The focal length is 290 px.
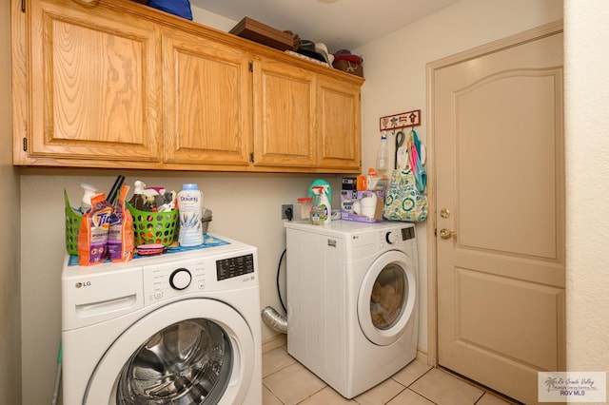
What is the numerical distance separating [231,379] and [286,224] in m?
1.03

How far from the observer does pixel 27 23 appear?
1.14 meters

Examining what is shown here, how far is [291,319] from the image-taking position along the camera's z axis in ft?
6.75

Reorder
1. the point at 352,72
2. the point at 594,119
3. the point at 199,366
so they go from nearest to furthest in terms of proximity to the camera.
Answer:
the point at 594,119 → the point at 199,366 → the point at 352,72

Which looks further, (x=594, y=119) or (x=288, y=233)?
(x=288, y=233)

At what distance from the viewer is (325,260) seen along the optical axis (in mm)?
1737

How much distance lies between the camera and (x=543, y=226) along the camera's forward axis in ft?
5.07

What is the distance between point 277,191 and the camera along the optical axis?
227cm

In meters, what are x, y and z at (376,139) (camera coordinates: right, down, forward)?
(0.57, -0.51, 2.31)

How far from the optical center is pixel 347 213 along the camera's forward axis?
212 centimetres

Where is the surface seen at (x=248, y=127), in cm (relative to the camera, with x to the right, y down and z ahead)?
(-34, -45, 176)

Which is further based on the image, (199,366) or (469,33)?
(469,33)

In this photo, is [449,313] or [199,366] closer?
[199,366]

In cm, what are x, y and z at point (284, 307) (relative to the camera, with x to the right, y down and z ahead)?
(-16, 84, 232)

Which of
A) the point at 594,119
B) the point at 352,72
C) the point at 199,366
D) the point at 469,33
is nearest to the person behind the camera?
the point at 594,119

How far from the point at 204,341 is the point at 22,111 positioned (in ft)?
3.87

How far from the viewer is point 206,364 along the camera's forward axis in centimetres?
126

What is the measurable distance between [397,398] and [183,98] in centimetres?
206

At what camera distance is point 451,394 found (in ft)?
5.65

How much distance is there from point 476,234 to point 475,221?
0.08 meters

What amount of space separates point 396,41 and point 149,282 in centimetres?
224

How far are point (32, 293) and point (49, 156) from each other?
2.39 feet

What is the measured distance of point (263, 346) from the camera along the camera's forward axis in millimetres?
2146
